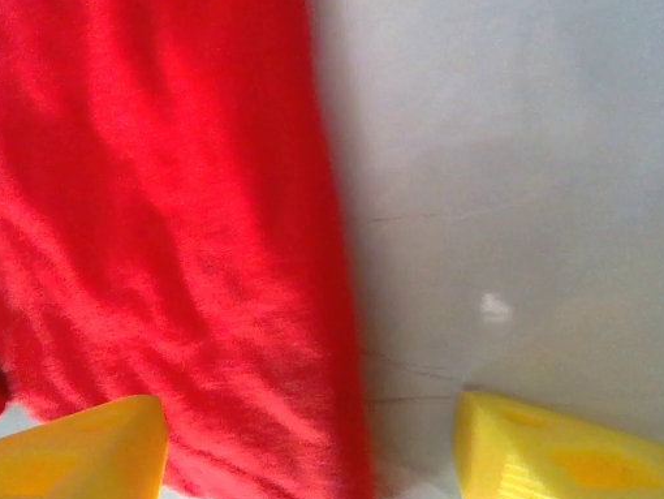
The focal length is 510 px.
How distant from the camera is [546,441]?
0.243 feet

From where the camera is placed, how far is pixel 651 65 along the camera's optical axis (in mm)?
62

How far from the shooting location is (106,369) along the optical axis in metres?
0.135

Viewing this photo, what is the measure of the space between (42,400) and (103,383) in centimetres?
3.2

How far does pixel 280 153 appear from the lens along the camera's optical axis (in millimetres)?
84

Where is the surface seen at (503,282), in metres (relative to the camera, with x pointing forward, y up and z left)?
(0.082, -0.005, -0.026)

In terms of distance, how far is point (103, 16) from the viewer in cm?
9.2

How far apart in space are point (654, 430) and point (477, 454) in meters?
0.025

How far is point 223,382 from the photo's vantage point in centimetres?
11.2

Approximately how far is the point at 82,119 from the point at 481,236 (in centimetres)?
8.6

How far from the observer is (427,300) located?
8.9 cm

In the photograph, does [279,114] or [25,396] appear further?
[25,396]

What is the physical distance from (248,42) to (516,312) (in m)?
0.060

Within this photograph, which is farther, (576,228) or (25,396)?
(25,396)

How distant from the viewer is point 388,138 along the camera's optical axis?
0.082m

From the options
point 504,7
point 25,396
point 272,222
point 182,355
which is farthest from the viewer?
point 25,396

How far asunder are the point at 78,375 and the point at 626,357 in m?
0.133

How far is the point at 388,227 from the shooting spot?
0.087 metres

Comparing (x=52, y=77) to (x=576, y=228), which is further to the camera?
(x=52, y=77)

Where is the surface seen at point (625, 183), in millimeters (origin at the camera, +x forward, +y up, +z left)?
(69, 9, -38)

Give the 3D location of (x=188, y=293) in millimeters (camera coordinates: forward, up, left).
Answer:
(111, -10, 32)

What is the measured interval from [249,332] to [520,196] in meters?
0.056

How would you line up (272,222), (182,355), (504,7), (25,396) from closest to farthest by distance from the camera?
(504,7) < (272,222) < (182,355) < (25,396)
